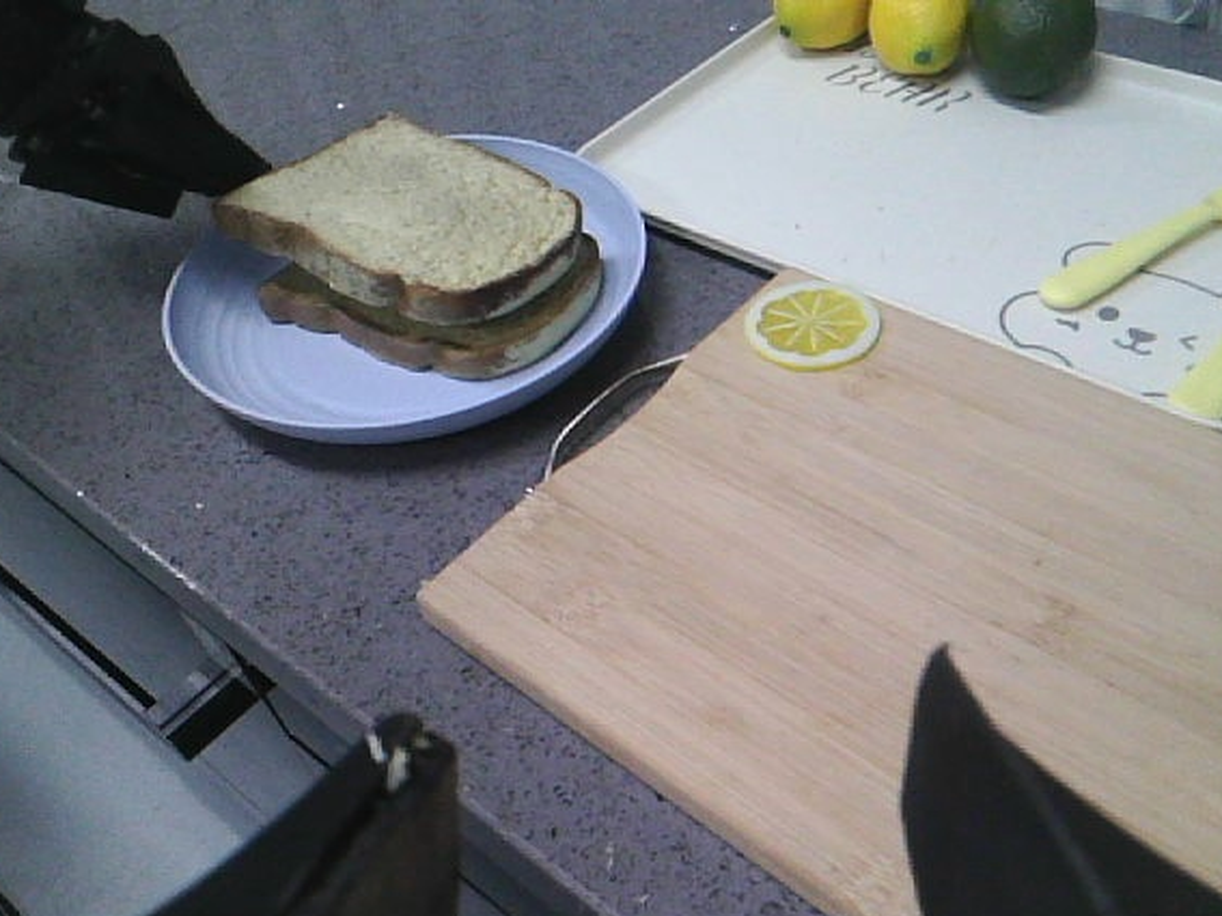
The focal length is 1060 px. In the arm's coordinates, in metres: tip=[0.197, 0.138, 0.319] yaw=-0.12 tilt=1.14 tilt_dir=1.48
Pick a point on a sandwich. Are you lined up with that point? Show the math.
Sandwich: pixel (434, 253)
Where the gripper would land, going straight down: below the image
Error right in the image ~ -0.106 m
Error up in the image ~ 0.330 m
Image right, in the arm's axes = (cos(yaw), sin(yaw)) = (cos(-0.12), sin(-0.12)) = (0.993, -0.120)
Image up, in the arm's axes = (-sin(yaw), cos(yaw)) = (0.120, 0.993)
Move = error right * image right + error up * image up = -0.106 * (0.993, -0.120) + 0.330 * (0.120, 0.993) = (-0.066, 0.340) m
Goal = tip + move = (0.197, 0.138) + (-0.066, 0.340) = (0.131, 0.478) m
Length of the move = sqrt((-0.066)**2 + 0.340**2) = 0.346 m
Lined up (within 0.02 m)? 0.346 >= 0.02, so no
